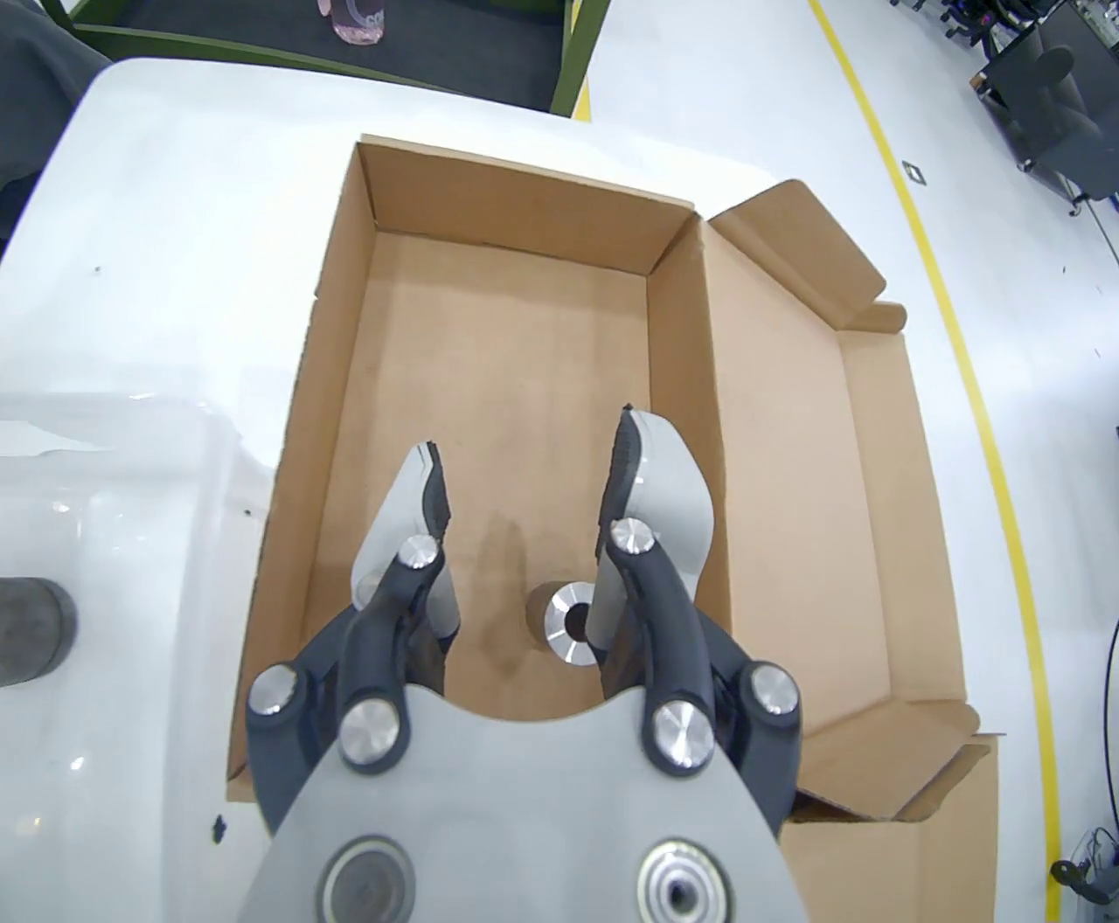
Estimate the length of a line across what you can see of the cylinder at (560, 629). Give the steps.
Physical span: about 3.5 cm
Opposite edges: (559, 581), (561, 658)
Apparent span = sqrt((561 - 559)^2 + (658 - 581)^2) = 77 px
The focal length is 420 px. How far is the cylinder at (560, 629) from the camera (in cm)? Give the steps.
Distance from the camera = focal length * physical span / apparent span = 420 * 3.5 / 77 = 19.1 cm
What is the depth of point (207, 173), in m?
0.280
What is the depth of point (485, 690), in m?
0.232
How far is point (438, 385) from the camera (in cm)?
26.9
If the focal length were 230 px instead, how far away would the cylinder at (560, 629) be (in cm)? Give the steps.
Distance from the camera = focal length * physical span / apparent span = 230 * 3.5 / 77 = 10.5 cm
